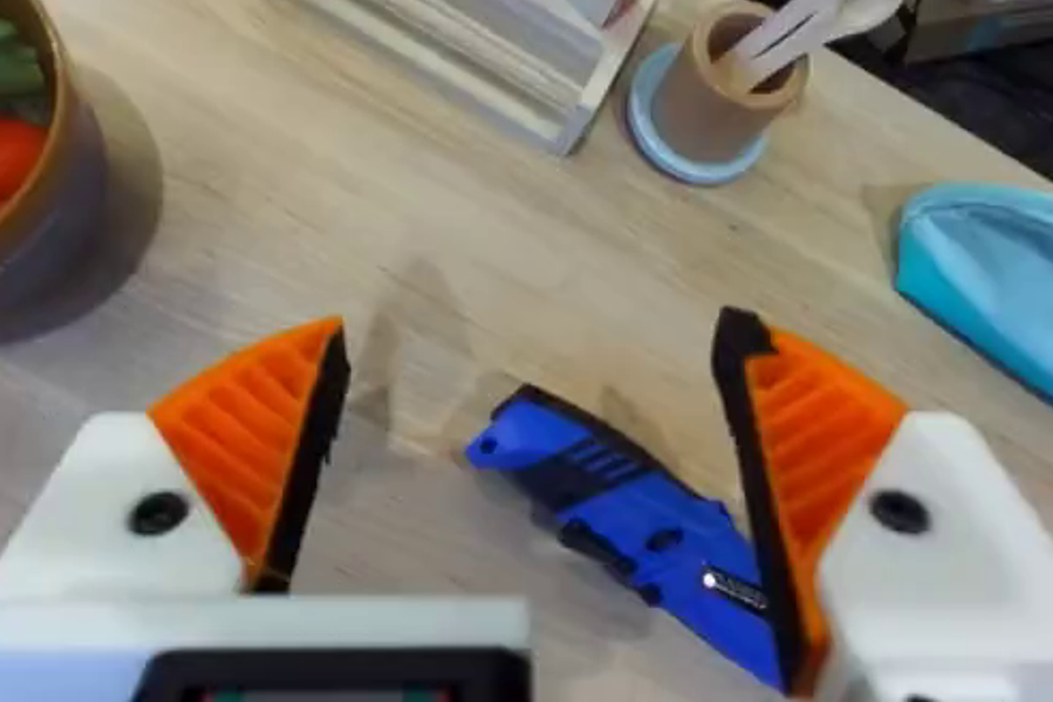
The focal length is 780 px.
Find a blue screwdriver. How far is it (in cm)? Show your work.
Position in the image: (645, 521)
Edge pixels: (618, 579), (683, 483)
Span in pixels = √((683 − 618)² + (579 − 483)²) = 116 px
Real span ≈ 4.9 cm
Depth = focal length × real span ÷ span in pixels = 780 × 4.9 ÷ 116 = 32.9 cm
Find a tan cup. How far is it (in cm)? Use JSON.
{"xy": [737, 63], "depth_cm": 37.0}
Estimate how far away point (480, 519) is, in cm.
34.9
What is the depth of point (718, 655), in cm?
35.9
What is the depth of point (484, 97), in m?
0.392
